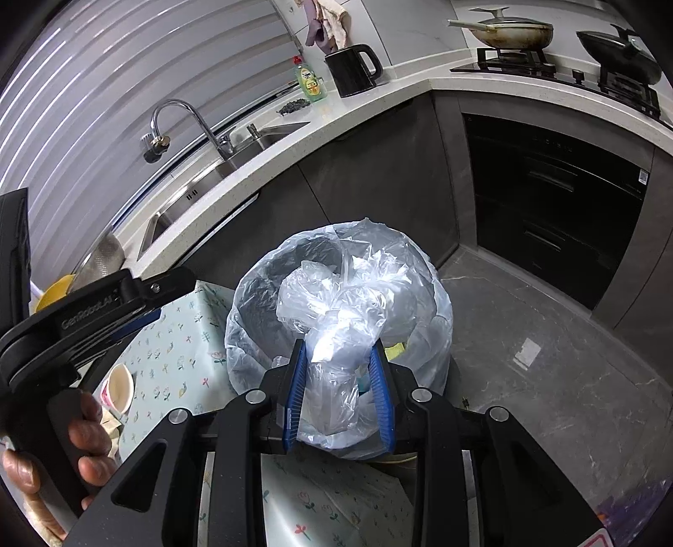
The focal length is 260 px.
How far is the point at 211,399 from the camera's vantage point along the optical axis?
0.799 ft

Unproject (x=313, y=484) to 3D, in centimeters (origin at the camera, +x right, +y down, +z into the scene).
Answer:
(-2.4, 20.3, 20.4)

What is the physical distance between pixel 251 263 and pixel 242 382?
39.8 centimetres

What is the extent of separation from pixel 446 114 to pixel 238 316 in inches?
32.11

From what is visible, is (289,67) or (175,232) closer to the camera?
(175,232)

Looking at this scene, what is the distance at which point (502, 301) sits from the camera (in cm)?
90.6

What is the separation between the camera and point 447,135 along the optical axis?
2.345 ft

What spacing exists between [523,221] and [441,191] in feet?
1.06

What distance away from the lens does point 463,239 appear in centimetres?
106.8

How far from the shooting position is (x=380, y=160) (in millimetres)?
657

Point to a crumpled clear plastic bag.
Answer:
(337,312)

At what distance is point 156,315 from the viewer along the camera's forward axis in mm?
180

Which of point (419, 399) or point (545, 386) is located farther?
point (545, 386)

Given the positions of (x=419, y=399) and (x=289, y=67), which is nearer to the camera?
(x=419, y=399)

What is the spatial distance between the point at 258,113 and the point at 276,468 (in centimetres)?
115.4

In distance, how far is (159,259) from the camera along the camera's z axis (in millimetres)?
447

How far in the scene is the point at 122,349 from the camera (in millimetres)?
459

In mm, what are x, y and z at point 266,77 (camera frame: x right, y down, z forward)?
(-313, -900, 843)
